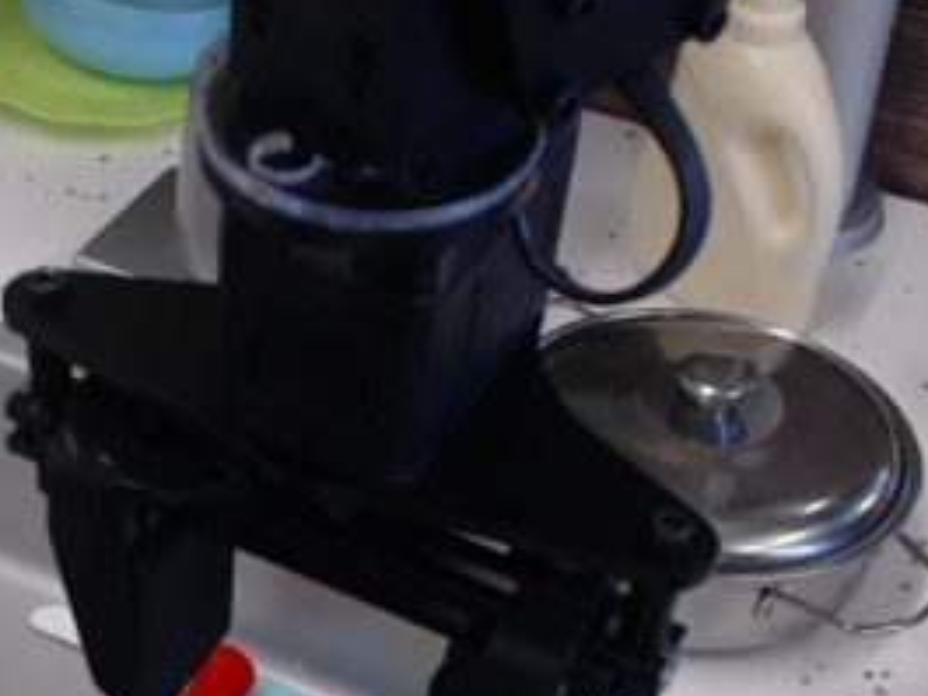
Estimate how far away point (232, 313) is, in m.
0.260
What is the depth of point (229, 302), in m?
0.259
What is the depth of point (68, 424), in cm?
29.4
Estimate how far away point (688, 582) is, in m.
0.261
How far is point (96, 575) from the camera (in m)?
0.302
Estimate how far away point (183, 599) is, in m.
0.325
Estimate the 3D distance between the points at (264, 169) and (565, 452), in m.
0.061
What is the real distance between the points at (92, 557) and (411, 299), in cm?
7.5
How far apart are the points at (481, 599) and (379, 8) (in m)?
0.088
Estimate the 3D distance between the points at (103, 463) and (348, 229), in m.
0.069
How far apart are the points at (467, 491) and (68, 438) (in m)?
0.059
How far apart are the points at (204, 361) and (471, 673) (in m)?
0.054
